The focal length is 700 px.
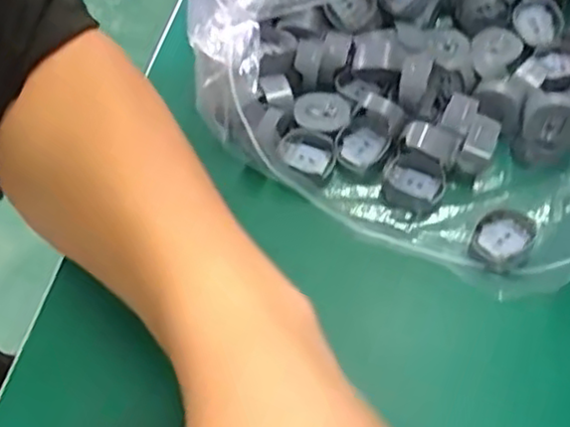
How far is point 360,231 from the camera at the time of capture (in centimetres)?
32.1

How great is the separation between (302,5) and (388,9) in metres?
0.06

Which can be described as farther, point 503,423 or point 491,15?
point 491,15

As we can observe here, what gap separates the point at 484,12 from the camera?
0.39 meters

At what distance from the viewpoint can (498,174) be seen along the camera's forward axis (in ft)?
1.16

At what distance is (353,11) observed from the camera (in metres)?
0.38

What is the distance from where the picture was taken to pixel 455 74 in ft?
1.17

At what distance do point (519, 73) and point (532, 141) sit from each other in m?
0.04

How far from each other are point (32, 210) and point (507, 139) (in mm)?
235

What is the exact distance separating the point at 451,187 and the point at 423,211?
2.0cm

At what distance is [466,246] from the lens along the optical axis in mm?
322

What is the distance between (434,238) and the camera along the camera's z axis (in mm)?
328

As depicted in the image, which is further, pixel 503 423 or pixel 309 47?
pixel 309 47

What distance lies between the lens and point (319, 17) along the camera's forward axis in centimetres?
37.1

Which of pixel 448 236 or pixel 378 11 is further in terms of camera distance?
pixel 378 11

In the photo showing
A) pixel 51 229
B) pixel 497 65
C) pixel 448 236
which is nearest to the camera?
pixel 51 229

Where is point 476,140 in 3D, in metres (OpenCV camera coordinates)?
(0.092, -0.035, 0.338)

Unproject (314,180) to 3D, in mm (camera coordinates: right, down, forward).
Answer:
(15, -16, 342)

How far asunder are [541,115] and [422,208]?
0.236 feet

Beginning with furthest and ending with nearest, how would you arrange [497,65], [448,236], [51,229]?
[497,65] → [448,236] → [51,229]

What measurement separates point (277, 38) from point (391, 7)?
0.07 m

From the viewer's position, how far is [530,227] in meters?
0.32

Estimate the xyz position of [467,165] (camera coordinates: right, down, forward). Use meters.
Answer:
(0.087, -0.023, 0.336)
